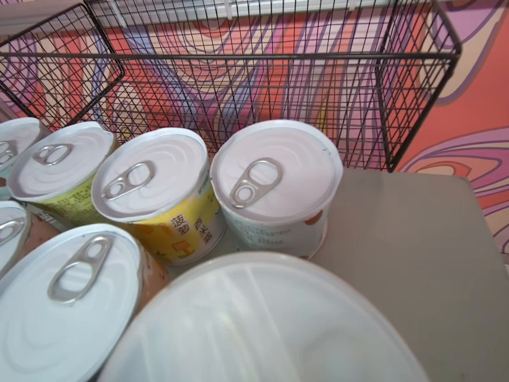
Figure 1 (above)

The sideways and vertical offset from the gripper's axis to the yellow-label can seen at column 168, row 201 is 1.8 inches to the left and 1.1 inches up.
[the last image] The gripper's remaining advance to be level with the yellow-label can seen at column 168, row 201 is 1.9 inches.
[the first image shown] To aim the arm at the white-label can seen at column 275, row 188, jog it 0.6 inches to the right and 1.4 inches up.
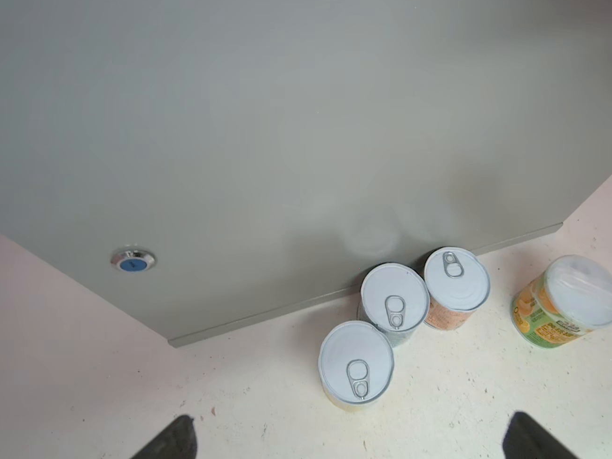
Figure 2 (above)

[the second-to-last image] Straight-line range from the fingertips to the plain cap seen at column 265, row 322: 1.0 inches.
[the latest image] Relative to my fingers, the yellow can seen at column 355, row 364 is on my right.
